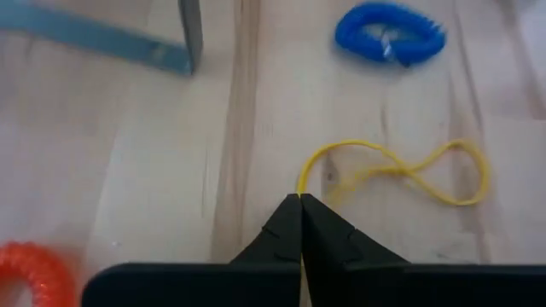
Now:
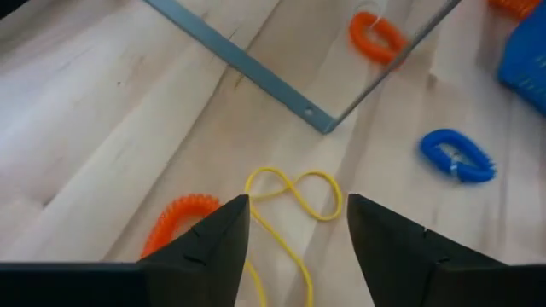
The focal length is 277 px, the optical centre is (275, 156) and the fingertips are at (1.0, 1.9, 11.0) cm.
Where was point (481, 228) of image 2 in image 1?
[451, 113]
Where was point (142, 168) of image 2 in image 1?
out of view
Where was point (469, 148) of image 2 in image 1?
[400, 18]
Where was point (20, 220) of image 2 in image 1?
out of view
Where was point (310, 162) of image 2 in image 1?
[183, 119]
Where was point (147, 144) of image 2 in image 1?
out of view
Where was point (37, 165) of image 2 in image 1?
out of view
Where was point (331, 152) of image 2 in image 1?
[209, 95]
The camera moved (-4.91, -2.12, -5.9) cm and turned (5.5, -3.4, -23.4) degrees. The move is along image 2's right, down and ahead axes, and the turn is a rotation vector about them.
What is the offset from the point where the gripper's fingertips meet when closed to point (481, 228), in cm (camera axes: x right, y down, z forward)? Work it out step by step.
Match in image 1: (451, 113)
Lens distortion: small, but the point shifts too little to triangulate reliably
Depth ~ 19.6 cm
Right of the camera ~ 14.8 cm
Down from the camera ~ 5.2 cm
Offset = (right, down, depth) - fingertips = (14.8, 5.2, 19.6) - (1.0, 1.9, 11.0) = (13.8, 3.3, 8.6) cm
Between the fingers? no
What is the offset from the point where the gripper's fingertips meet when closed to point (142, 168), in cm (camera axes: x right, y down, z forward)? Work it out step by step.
Match in image 1: out of view, so can't triangulate
Depth ~ 15.3 cm
Right of the camera = (x - centre x) * depth / focal length = (142 - 275) * 15.3 / 277 = -7.3 cm
Down from the camera = (y - centre y) * depth / focal length = (168 - 156) * 15.3 / 277 = 0.7 cm
Offset = (right, down, depth) - fingertips = (-7.3, 0.7, 15.3) - (1.0, 1.9, 11.0) = (-8.3, -1.2, 4.3) cm
Between the fingers? no
